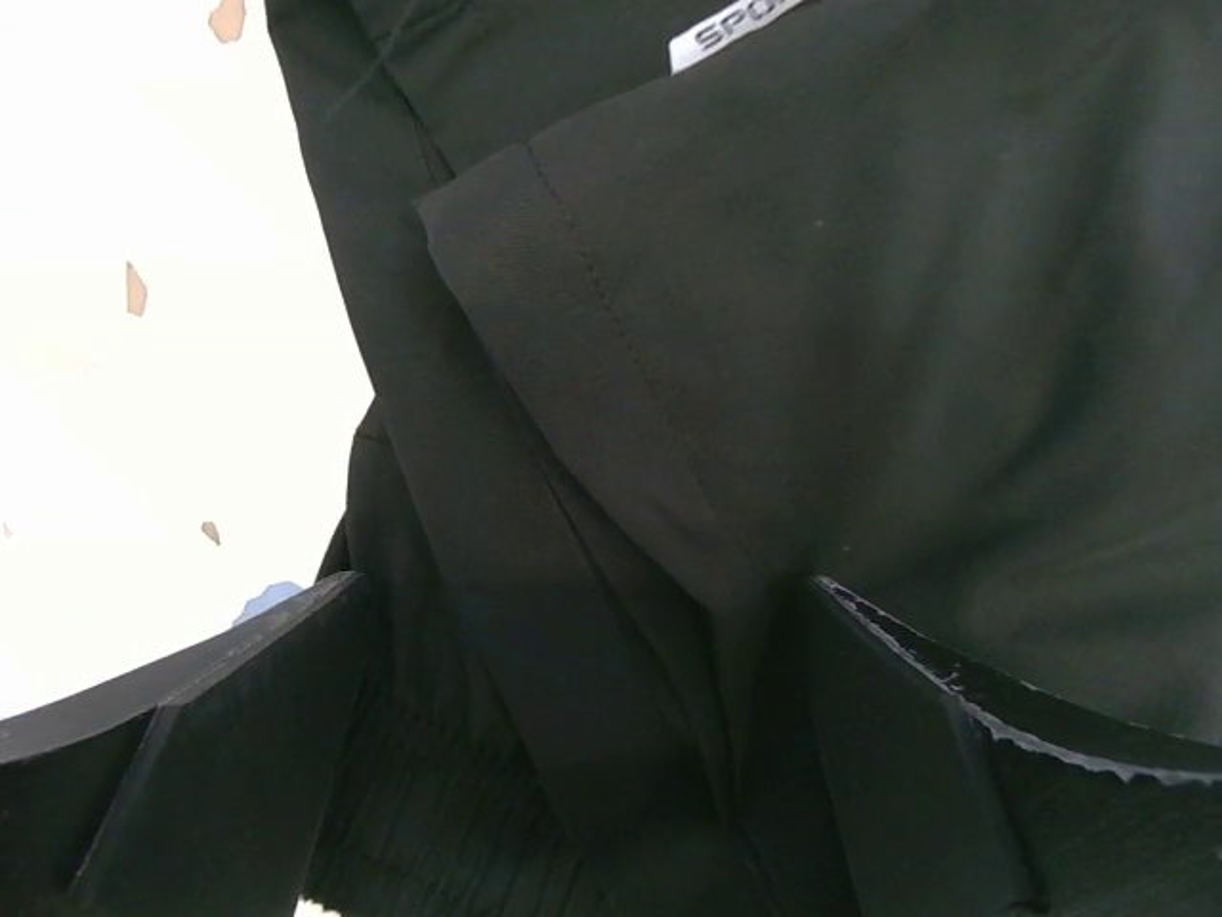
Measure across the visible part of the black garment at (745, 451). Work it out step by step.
Real size ≈ 13.4 cm
Edges: (745, 41), (745, 818)
Size in pixels = 818 − 41 = 777 px
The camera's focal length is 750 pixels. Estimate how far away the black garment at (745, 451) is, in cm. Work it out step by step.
Depth = focal length × real size / size in pixels = 750 × 13.4 / 777 = 12.9 cm
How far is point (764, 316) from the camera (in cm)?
12.5
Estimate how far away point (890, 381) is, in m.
0.13
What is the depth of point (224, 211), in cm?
15.6
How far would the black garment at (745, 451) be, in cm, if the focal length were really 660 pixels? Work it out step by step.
Depth = focal length × real size / size in pixels = 660 × 13.4 / 777 = 11.4 cm
